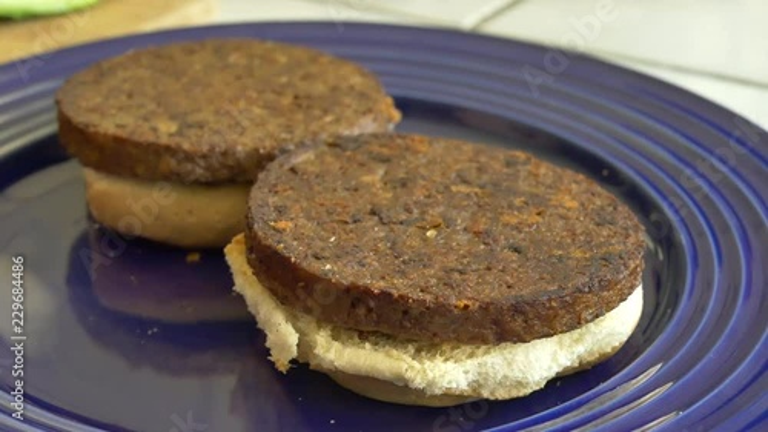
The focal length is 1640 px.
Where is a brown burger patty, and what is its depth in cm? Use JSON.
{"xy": [440, 239], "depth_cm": 39.8}
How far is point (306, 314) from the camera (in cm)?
39.0
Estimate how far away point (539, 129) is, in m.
0.504
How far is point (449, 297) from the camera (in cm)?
37.4
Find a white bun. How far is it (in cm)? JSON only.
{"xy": [424, 358], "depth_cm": 38.1}
